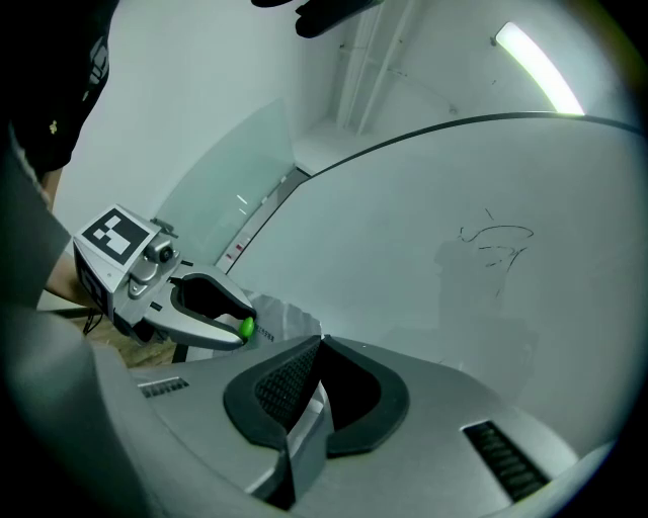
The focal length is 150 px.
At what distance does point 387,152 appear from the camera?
26.3 centimetres

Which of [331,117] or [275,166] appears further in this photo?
[331,117]

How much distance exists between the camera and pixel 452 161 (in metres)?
0.130

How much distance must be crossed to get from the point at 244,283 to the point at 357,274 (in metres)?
0.314

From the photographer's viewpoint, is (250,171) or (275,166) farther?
(275,166)

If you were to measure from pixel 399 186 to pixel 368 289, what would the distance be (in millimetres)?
139

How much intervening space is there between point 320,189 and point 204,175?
1.195 metres

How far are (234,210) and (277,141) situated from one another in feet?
2.850

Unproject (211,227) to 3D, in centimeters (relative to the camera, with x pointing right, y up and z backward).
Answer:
(-108.2, 28.6, -125.0)

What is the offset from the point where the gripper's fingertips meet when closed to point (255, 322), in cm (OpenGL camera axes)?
(-7.2, -2.2, -5.3)

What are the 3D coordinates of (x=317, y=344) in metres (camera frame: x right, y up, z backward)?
(-0.005, -0.062, -0.099)

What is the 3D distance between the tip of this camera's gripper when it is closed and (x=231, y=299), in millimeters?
114

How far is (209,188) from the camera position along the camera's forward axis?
104.5 centimetres

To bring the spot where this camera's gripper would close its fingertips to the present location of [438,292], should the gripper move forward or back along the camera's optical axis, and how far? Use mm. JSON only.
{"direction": "back", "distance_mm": 27}

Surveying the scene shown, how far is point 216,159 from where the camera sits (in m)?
0.956

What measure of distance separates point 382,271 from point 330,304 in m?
0.053

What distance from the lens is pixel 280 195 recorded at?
1.938 m

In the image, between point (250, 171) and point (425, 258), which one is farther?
point (250, 171)

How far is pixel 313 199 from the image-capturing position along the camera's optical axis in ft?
1.238

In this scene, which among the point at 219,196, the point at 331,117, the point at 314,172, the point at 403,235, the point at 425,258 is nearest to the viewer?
the point at 425,258

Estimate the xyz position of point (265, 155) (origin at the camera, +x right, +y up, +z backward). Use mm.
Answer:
(-604, 1046, -1342)

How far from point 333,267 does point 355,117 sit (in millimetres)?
2862

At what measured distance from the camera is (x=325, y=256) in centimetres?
18.3

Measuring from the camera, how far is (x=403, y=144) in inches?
9.35

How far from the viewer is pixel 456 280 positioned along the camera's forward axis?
0.076 metres

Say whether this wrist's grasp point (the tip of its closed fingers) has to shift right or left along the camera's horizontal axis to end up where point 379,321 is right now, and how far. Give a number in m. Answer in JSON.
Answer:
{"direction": "right", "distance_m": 0.044}

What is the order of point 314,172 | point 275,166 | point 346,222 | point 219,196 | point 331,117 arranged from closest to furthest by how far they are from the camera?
point 346,222 → point 219,196 → point 275,166 → point 314,172 → point 331,117
